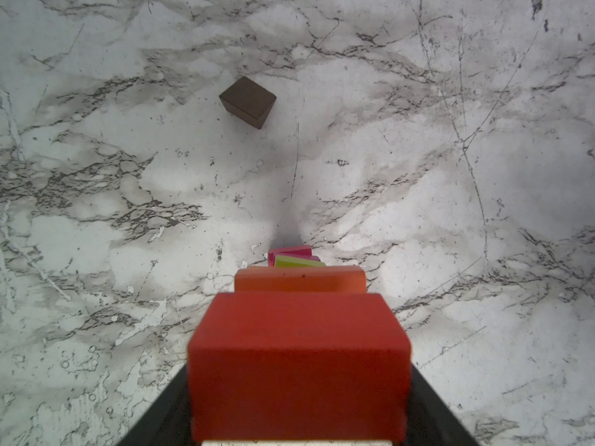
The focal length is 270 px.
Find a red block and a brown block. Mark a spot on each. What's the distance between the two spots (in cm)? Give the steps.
Red block: at (298, 351), depth ≈ 7.1 cm
Brown block: at (248, 102), depth ≈ 18.7 cm
Difference in the image plane ≈ 10.9 cm
Depth difference = 18.7 - 7.1 = 11.6 cm
Total distance = √(difference in the image plane² + depth difference²) = √(10.9² + 11.6²) = 15.9 cm
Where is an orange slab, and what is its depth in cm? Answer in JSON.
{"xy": [300, 282], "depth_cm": 12.4}
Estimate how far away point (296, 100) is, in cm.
20.9
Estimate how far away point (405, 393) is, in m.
0.07
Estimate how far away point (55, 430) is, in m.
0.20
